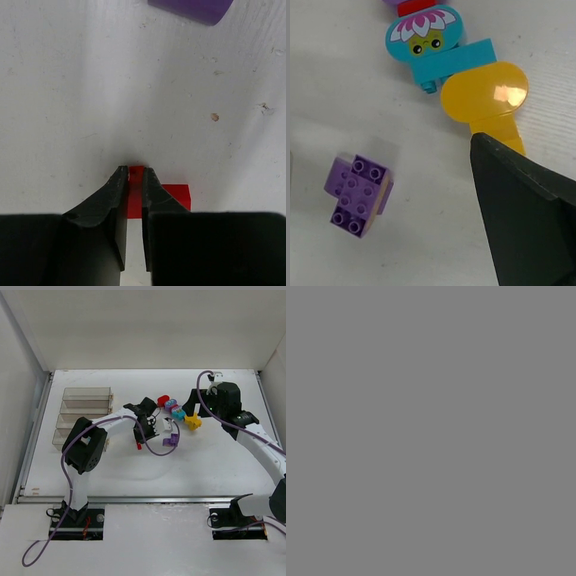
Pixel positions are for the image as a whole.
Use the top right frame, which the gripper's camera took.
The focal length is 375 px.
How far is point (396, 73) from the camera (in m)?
0.360
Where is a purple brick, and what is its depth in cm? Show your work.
Pixel: (357, 193)
Endpoints: (340, 227), (369, 160)
Size in pixels = sqrt((369 - 340)^2 + (227 - 160)^2) = 73 px
Actual size ≈ 6.2 cm
Depth = focal length * actual size / size in pixels = 375 * 6.2 / 73 = 31.8 cm
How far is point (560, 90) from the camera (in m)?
0.311
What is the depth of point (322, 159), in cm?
37.1
